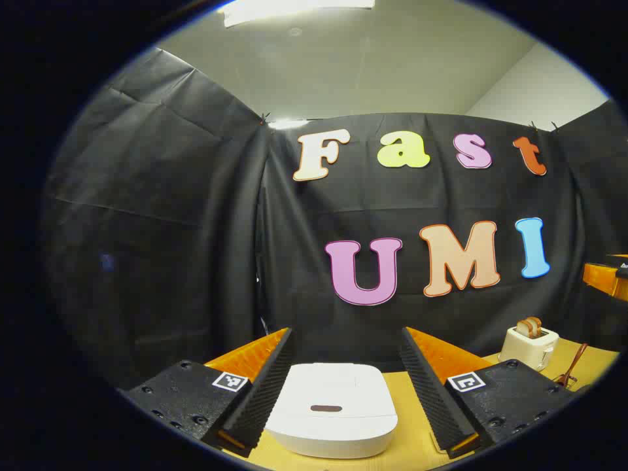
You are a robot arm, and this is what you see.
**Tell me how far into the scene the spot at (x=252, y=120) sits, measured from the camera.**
about 91.2 centimeters

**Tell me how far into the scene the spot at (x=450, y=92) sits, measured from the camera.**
about 128.0 centimeters

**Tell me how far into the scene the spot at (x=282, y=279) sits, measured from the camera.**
about 82.1 centimeters

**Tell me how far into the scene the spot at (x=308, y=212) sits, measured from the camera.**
about 88.8 centimeters

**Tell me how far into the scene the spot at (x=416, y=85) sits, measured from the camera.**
about 129.5 centimeters

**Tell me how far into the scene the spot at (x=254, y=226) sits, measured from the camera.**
about 85.1 centimeters

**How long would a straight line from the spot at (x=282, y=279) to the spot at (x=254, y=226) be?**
about 27.3 centimeters

